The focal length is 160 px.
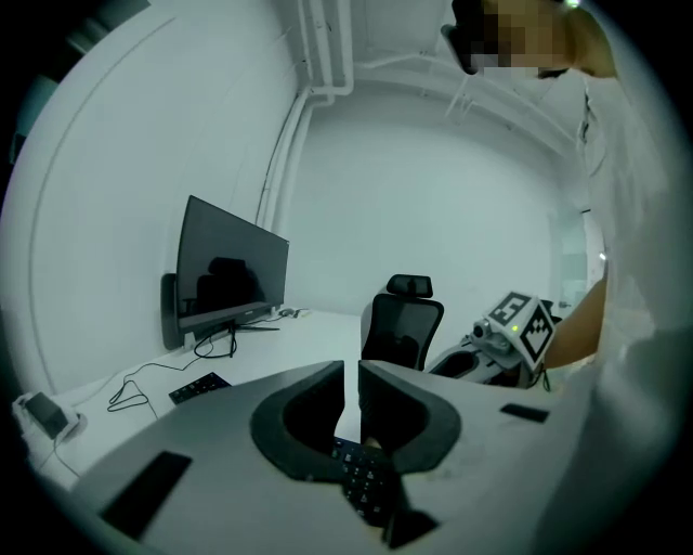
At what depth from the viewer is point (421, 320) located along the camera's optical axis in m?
1.03

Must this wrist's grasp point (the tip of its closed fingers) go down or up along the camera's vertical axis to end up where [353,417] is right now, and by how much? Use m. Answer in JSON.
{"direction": "down", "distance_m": 0.261}

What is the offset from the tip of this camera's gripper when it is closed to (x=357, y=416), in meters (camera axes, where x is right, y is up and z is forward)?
(0.015, -0.261, 0.191)

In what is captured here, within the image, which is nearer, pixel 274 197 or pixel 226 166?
pixel 226 166

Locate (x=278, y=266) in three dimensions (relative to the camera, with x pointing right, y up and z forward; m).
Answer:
(-0.363, 0.061, 0.819)

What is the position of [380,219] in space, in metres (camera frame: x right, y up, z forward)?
(0.276, 0.487, 1.306)

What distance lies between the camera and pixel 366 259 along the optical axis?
1.31 meters

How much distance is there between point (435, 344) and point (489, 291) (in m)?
0.73

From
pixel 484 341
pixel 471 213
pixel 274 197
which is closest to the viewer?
pixel 484 341

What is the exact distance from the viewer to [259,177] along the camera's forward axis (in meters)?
0.87

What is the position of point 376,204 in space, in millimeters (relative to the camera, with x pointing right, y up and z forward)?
(243, 625, 1308)

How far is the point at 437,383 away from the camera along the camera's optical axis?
0.07 m

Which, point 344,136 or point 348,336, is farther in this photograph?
point 344,136

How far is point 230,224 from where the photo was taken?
18.16 inches

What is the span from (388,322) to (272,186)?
123.1cm

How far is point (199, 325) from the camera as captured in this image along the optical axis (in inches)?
14.62

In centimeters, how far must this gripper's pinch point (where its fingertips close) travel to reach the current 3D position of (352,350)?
59.6

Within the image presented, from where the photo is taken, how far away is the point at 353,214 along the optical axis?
4.313 feet

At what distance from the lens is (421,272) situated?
4.242 ft

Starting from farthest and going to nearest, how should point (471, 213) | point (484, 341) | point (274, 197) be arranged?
point (471, 213)
point (274, 197)
point (484, 341)

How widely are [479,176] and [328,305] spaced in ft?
6.62

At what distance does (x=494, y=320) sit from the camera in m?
0.17

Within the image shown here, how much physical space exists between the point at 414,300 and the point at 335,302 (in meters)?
0.62

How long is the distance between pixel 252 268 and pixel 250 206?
1.632ft

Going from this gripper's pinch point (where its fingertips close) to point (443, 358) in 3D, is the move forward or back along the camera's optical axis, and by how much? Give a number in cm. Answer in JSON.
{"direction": "forward", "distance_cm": 10.4}

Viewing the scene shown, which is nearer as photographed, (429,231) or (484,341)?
(484,341)

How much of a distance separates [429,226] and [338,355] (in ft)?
4.14
